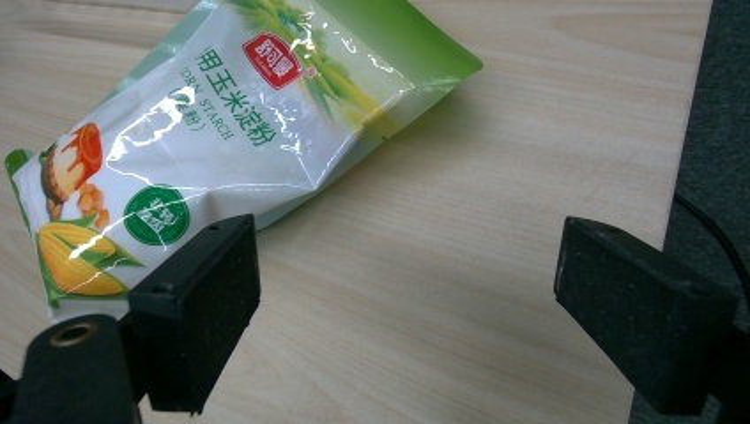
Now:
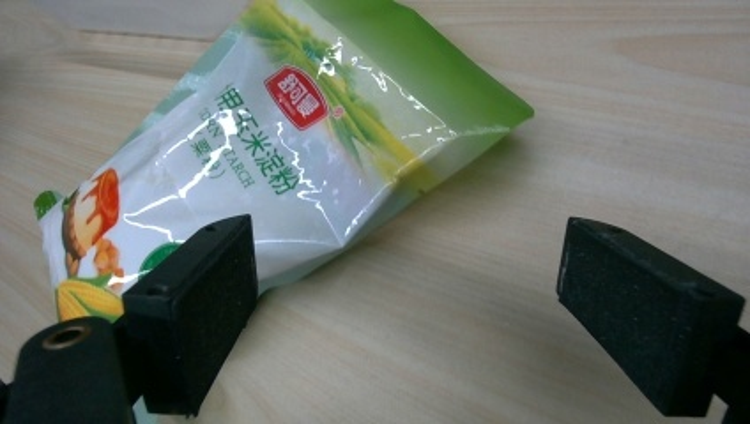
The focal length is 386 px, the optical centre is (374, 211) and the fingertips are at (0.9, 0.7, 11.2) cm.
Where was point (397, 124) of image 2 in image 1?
[362, 80]
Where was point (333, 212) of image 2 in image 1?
[307, 160]
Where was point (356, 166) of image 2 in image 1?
[327, 119]
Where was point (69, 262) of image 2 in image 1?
[51, 207]
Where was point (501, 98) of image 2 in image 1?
[453, 51]
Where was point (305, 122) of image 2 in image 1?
[280, 82]
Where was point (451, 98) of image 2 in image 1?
[412, 57]
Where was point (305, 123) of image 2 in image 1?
[281, 83]
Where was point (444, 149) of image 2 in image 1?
[404, 98]
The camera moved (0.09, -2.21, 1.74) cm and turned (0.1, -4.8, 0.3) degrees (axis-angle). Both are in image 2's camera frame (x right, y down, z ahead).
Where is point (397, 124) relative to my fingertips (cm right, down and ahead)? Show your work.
In image 1: (362, 80)
Lens distortion: small
With the camera's turn undone = (362, 80) rotated by (-0.1, 4.8, -0.3) degrees = (394, 81)
Parallax in y = 81 - 124 = -43 px
Pixels from centre = 81 - 211 = -130 px
Depth = (focal length × move down - pixels from centre × move ahead) / parallax = (386 × (-2.21) - (-130) × 1.74) / (-43) = (-853.06 - (-226.2)) / (-43) = -626.86 / (-43) = 14.6 cm
Right of the camera = (x - centre x) × depth / focal length = (397 - 374) × 14.6 / 386 = 0.9 cm
Down from the camera = (y - centre y) × depth / focal length = (124 - 211) × 14.6 / 386 = -3.3 cm
From the fingertips = (right, down, depth) - fingertips = (0.9, -3.3, 14.6) - (0.9, 0.7, 11.2) = (0.0, -4.0, 3.4) cm
Would the fingertips close on that exact spot? no
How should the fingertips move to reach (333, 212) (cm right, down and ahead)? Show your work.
In image 1: (307, 160)
Lens distortion: small
With the camera's turn undone = (307, 160) rotated by (-0.1, 4.8, -0.3) degrees = (340, 162)
Parallax in y = 162 - 212 = -50 px
Pixels from centre = 162 - 211 = -49 px
Depth = (focal length × move down - pixels from centre × move ahead) / parallax = (386 × (-2.21) - (-49) × 1.74) / (-50) = (-853.06 - (-85.26)) / (-50) = -767.8 / (-50) = 15.4 cm
Right of the camera = (x - centre x) × depth / focal length = (333 - 374) × 15.4 / 386 = -1.6 cm
Down from the camera = (y - centre y) × depth / focal length = (212 - 211) × 15.4 / 386 = 0.0 cm
From the fingertips = (right, down, depth) - fingertips = (-1.6, 0.0, 15.4) - (0.9, 0.7, 11.2) = (-2.5, -0.7, 4.2) cm
Would the fingertips close on that exact spot? no
